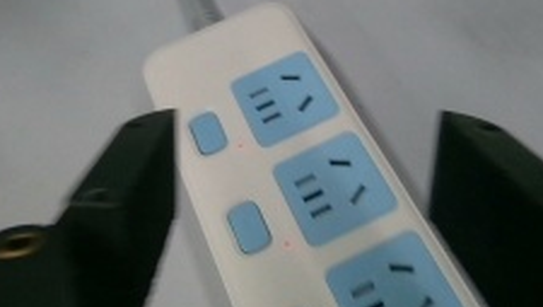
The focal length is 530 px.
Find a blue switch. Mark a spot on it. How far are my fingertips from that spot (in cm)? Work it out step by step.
Where the fingertips would meet: pixel (294, 139), depth ≈ 11.2 cm
Blue switch: pixel (249, 226), depth ≈ 18.3 cm
Ahead = object depth − fingertip depth = 18.3 − 11.2 = 7.1 cm
Right of the fingertips ≈ -1.0 cm
Down from the fingertips ≈ 3.4 cm
Total distance = √(ahead² + right² + down²) = √(7.1² + (-1.0)² + 3.4²) = 7.9 cm
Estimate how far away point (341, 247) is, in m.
0.175
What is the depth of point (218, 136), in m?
0.202
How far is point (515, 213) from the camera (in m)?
0.076
